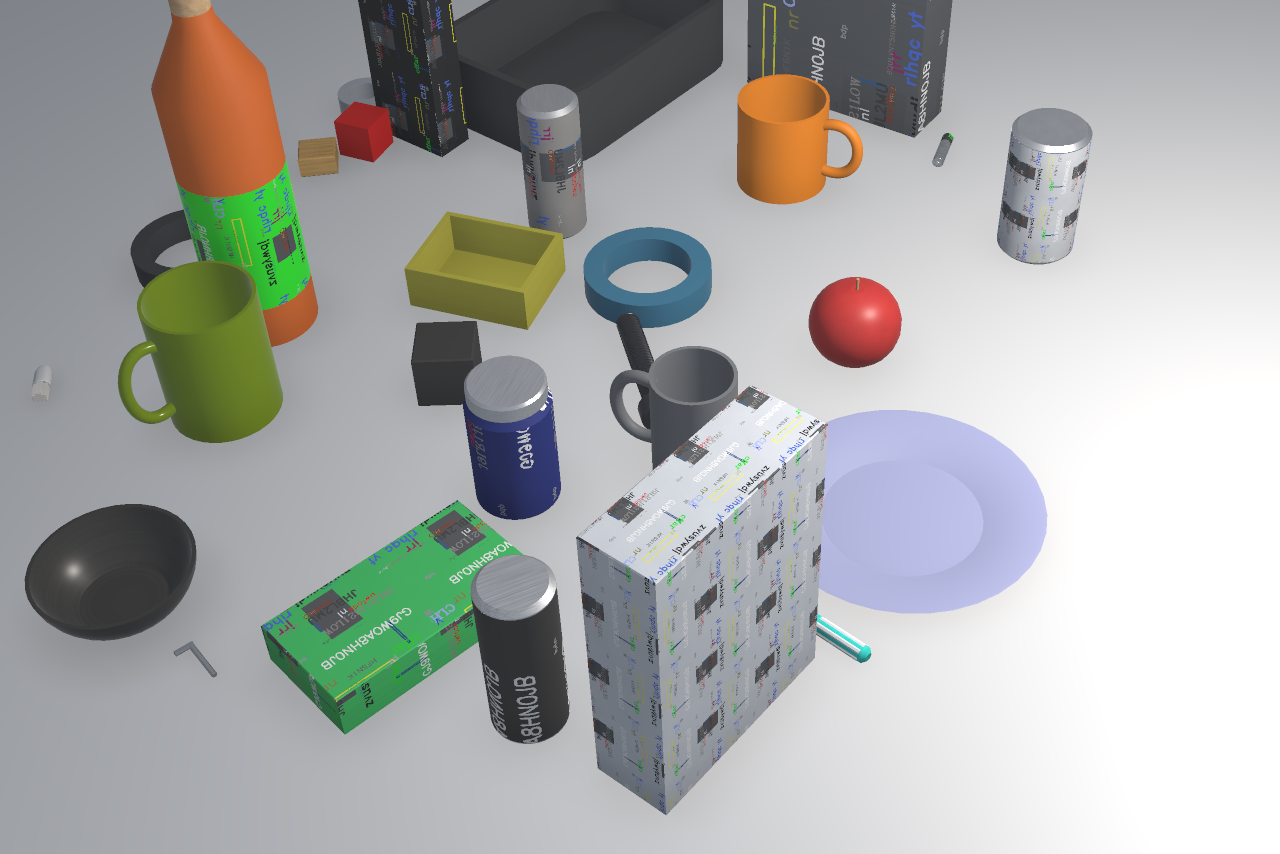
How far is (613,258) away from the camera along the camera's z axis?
4.733 ft

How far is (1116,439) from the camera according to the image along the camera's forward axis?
127.6 centimetres

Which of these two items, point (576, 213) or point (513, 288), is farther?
point (576, 213)

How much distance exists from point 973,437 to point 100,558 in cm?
65.8

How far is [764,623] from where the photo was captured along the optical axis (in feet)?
3.395

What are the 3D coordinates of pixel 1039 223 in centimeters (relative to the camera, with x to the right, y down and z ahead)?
(34.0, -17.3, 140.4)

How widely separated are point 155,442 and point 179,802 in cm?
35.1

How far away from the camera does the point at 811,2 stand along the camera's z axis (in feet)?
5.131

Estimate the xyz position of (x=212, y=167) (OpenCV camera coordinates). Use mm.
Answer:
(-329, -200, 1269)

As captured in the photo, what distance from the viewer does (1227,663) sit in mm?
1115

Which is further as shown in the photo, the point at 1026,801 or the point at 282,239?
the point at 282,239

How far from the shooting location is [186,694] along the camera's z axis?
1129 mm

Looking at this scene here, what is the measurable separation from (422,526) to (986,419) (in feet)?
1.476

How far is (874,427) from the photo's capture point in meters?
1.278

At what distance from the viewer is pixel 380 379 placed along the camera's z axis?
1360 mm

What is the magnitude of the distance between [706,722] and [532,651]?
0.117 meters

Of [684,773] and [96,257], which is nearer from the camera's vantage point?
[684,773]
